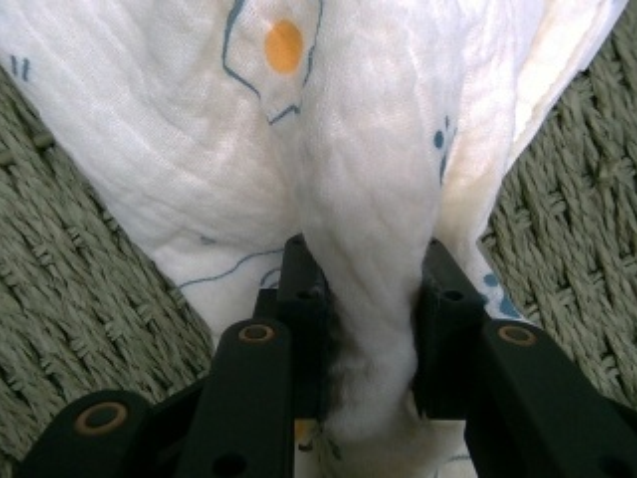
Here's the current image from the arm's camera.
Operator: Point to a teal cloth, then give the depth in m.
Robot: Can't see any teal cloth.
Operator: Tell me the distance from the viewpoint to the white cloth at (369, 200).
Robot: Around 0.079 meters.
